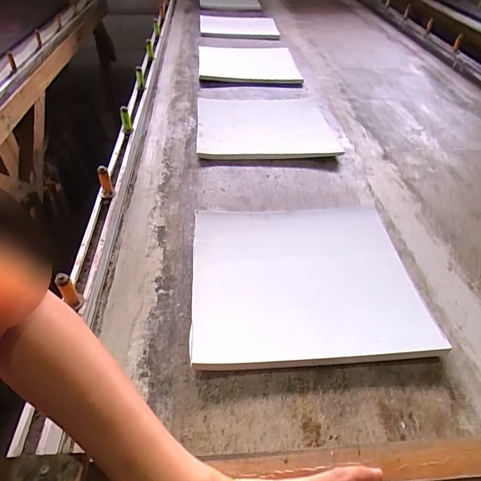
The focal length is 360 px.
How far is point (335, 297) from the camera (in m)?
0.430
